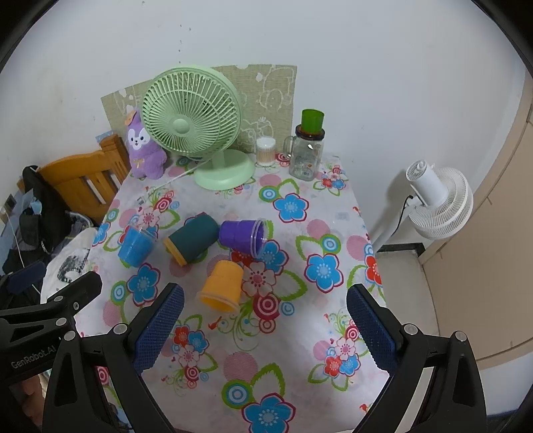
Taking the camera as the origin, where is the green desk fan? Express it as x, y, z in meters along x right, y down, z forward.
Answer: -0.134, -0.206, 0.317
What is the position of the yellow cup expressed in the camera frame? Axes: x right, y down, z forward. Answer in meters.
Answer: -0.069, 0.100, 0.309
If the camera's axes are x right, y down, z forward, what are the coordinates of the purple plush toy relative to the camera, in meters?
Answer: -0.351, -0.211, 0.512
